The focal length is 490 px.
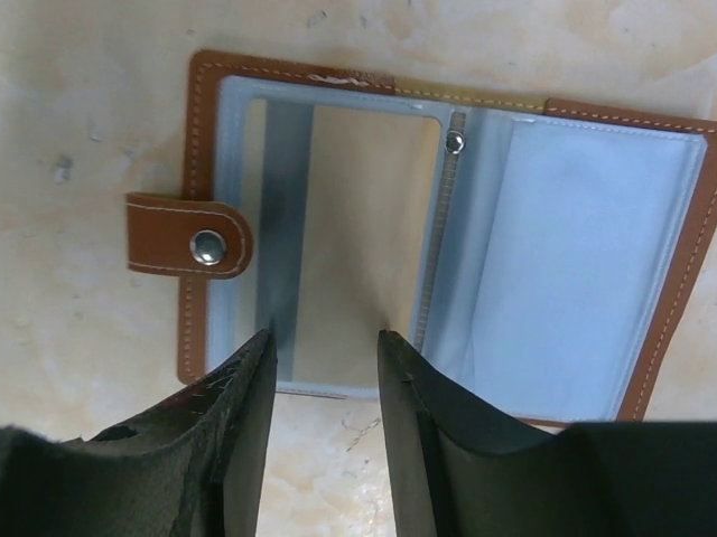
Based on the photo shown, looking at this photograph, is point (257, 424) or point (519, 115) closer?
point (257, 424)

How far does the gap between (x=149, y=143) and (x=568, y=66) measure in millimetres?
125

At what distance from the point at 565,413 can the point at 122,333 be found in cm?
14.8

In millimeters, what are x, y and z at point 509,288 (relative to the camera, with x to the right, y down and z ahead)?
(46, 6, 149)

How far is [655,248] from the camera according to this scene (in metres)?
0.144

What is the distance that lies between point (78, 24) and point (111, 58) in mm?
12

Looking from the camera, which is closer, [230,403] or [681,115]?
[230,403]

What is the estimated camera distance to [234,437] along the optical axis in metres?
0.083

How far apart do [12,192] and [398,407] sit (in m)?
0.129

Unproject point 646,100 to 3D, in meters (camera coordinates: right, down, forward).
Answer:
(0.088, -0.051, 0.150)

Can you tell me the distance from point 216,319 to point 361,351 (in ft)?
0.156

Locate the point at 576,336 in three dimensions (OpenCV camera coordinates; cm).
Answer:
(6.7, 2.1, 15.2)

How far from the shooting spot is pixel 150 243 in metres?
0.131

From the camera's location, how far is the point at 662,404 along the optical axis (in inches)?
7.24

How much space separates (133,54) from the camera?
132mm

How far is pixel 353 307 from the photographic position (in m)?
0.154

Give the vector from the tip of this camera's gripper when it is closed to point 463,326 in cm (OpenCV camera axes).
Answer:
(4.2, -0.3, 0.5)

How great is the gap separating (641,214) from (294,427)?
0.430 feet

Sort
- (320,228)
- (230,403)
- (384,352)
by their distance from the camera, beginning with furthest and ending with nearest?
(320,228) > (384,352) > (230,403)

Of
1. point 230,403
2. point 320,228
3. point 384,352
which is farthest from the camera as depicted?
point 320,228

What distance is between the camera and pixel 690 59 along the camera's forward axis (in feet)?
0.483

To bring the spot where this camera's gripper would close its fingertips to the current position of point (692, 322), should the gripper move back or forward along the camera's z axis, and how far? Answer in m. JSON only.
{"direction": "forward", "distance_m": 0.026}

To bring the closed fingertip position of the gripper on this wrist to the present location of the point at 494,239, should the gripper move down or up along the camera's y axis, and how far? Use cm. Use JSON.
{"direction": "up", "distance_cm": 3.0}

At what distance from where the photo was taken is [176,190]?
5.68 inches

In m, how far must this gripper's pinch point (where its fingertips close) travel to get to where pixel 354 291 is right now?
0.017

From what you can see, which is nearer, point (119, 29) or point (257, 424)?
point (257, 424)

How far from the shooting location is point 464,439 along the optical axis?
0.226 ft
